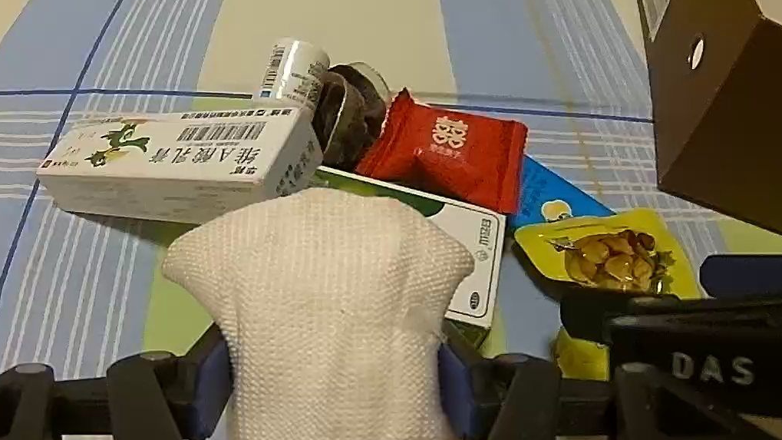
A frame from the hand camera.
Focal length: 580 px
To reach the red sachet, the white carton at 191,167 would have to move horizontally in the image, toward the right.
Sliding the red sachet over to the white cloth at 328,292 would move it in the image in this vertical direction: down.
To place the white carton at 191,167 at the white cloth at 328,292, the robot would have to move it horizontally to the right in the image.
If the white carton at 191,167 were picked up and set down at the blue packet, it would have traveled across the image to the right.
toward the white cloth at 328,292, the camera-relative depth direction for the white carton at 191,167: closer
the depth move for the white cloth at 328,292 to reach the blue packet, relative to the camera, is farther
